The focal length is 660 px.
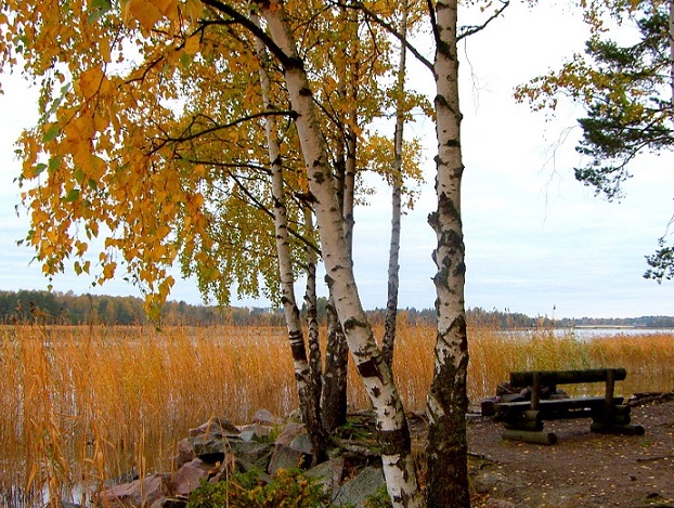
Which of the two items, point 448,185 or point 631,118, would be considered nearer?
point 448,185

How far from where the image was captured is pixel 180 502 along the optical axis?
15.4ft

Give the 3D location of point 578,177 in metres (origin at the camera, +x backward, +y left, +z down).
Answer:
(-10.42, -3.88, -1.23)

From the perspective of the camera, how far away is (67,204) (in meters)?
2.61

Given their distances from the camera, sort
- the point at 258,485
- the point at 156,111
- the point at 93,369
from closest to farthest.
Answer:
the point at 258,485 < the point at 156,111 < the point at 93,369

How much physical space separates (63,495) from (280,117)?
456cm

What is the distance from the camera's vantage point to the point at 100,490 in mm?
3353

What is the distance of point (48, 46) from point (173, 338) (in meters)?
5.62

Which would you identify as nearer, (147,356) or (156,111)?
(156,111)

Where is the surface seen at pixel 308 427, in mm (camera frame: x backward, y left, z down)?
(-5260, 229, 1405)

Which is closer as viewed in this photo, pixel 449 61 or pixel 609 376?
pixel 449 61

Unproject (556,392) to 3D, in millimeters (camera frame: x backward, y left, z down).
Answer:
(-8626, -2967, 1874)

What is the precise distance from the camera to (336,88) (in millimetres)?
6387

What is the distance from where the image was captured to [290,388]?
9.70 meters

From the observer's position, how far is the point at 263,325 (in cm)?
1082

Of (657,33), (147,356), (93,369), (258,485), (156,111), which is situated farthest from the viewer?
(657,33)

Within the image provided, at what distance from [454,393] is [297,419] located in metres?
4.27

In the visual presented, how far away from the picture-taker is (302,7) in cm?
637

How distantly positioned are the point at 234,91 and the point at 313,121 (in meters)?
3.45

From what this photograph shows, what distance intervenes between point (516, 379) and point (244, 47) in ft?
13.6

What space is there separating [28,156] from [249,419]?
6718 mm

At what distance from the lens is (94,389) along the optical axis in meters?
5.13

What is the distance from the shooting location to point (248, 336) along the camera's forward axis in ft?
31.9
